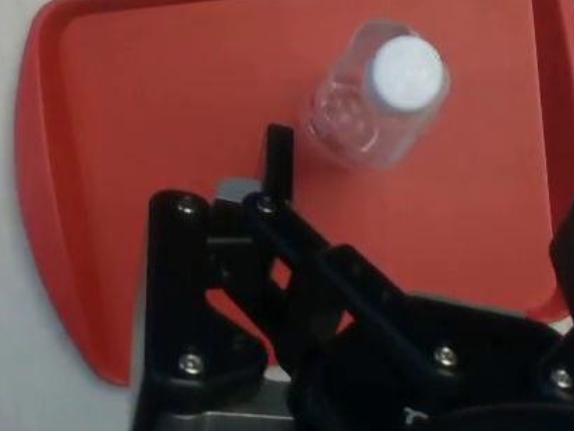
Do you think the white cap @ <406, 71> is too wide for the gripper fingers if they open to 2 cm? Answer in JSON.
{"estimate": true}
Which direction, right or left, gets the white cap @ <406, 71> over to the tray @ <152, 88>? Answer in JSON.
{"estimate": "left"}
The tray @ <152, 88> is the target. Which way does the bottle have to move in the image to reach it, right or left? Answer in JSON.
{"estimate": "left"}
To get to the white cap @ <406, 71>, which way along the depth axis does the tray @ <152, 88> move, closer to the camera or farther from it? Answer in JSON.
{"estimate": "closer"}
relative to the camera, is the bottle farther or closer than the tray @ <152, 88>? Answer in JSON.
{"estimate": "closer"}
